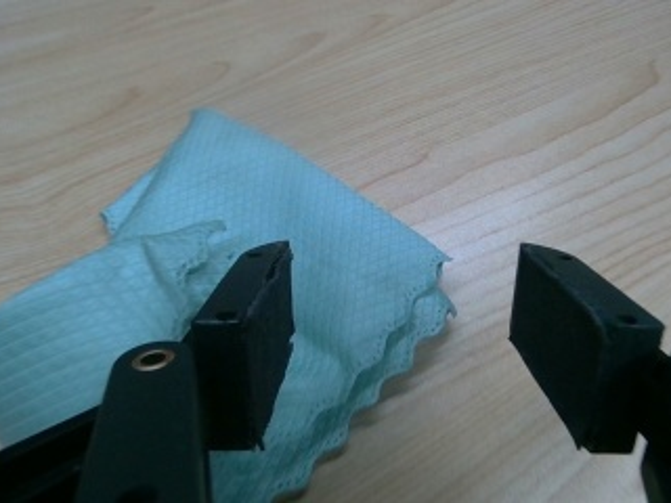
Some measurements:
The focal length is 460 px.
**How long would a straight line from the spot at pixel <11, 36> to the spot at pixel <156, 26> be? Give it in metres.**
0.068m

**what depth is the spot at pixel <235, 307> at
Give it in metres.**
0.074m

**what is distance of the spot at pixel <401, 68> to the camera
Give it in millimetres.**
212mm

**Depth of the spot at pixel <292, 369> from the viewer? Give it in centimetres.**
12.1cm

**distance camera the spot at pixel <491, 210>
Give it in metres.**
0.168m

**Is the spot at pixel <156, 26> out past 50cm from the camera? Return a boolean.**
false

